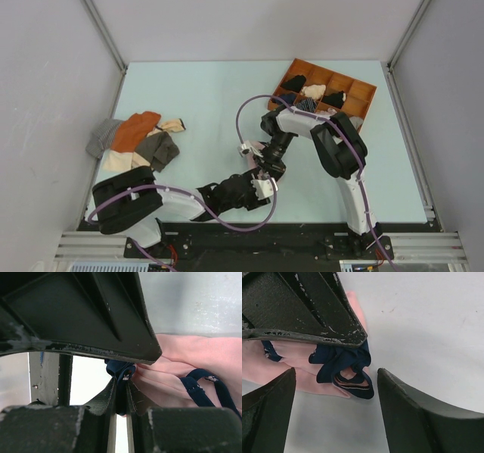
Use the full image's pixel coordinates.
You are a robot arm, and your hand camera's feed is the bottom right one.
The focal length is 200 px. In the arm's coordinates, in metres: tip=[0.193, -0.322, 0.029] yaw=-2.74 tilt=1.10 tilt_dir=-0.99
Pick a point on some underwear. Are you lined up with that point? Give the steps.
Underwear: at (301, 363)
Going straight down, the gripper lands at: (335, 374)
Gap right in the image ≈ -0.032 m
Gap up in the image ≈ 0.011 m
Image right, in the arm's axes = (cos(yaw), sin(yaw)) = (cos(-2.74), sin(-2.74)) = (-0.920, -0.391)
Image up, in the arm's axes = (-sin(yaw), cos(yaw)) = (0.391, -0.920)
Move = gap right × image right + gap up × image up = -0.032 × (-0.920, -0.391) + 0.011 × (0.391, -0.920) = (0.034, 0.002) m
New position = tip + move = (0.193, -0.322) + (0.034, 0.002) = (0.227, -0.320) m
Distance to move = √(0.034² + 0.002²) = 0.034 m
Lined up (within 0.02 m)? 0.034 ≥ 0.02, so no
